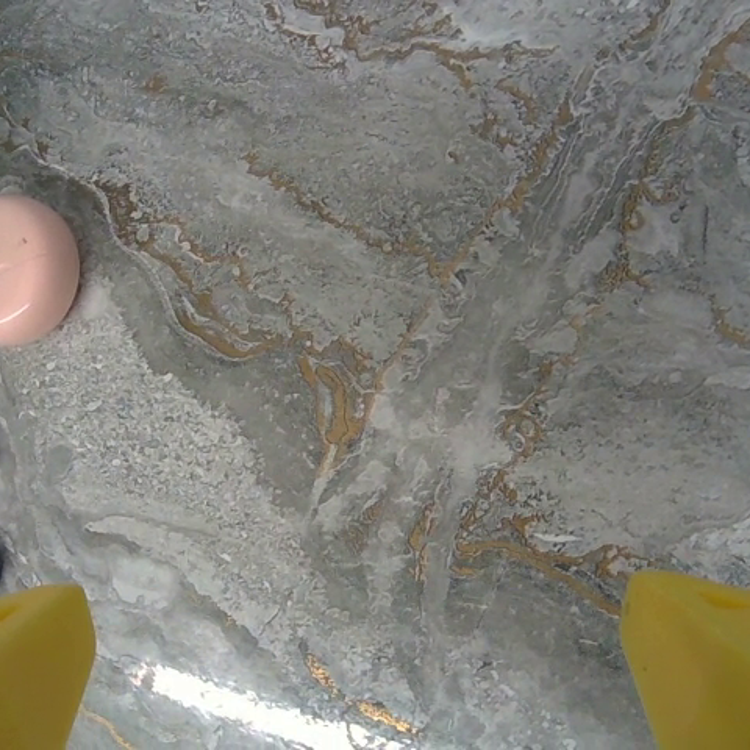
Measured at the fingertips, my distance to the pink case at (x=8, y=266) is 15.9 centimeters.
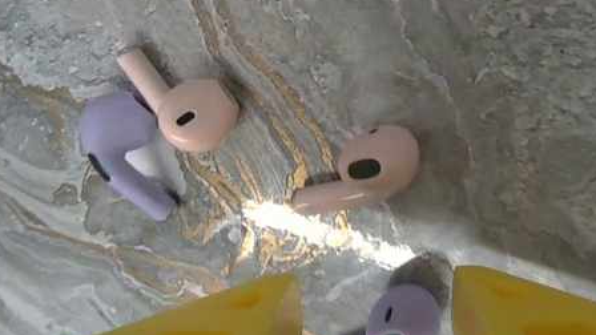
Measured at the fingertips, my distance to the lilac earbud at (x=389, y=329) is 1.3 centimeters.
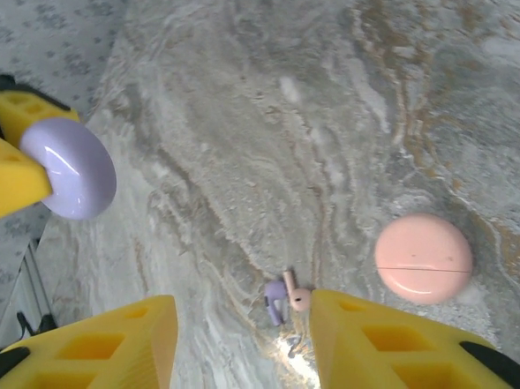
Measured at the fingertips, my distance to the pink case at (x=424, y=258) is 13.4 centimeters.
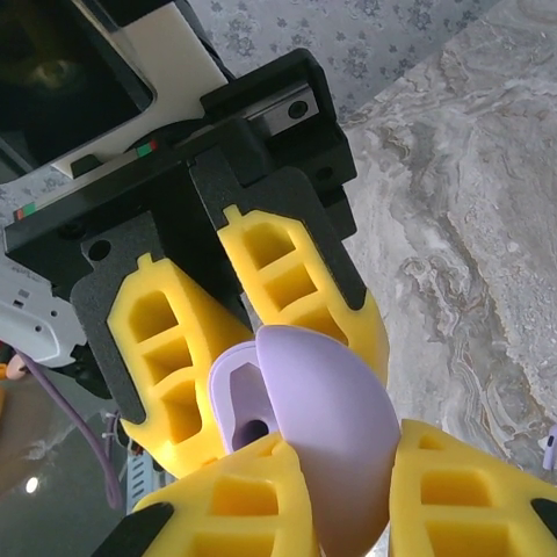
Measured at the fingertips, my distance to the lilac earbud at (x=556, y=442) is 27.3 centimeters.
